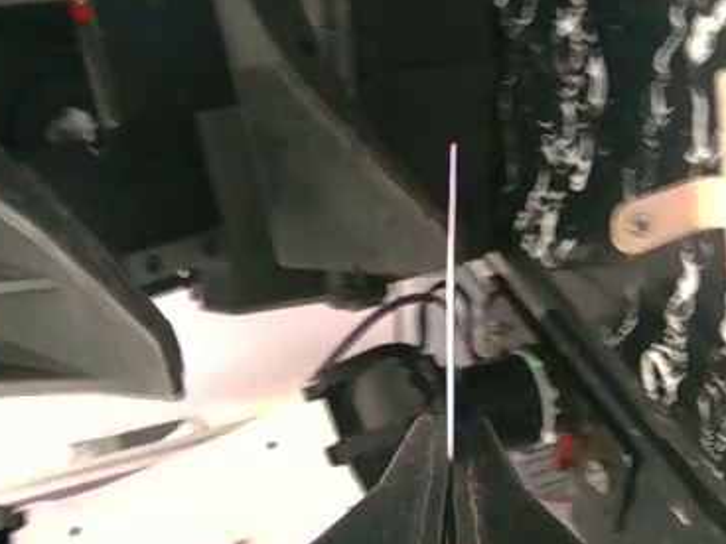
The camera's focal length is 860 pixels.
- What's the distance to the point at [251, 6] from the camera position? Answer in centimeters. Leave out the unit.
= 24.6
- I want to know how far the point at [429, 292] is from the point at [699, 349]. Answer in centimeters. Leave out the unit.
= 24.2
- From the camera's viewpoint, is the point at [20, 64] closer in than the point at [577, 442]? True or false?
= true
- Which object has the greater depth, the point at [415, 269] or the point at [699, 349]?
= point at [699, 349]
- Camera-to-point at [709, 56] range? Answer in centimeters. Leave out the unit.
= 34.1
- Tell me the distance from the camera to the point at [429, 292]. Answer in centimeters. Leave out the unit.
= 60.0
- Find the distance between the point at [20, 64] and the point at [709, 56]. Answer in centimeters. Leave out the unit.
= 25.5
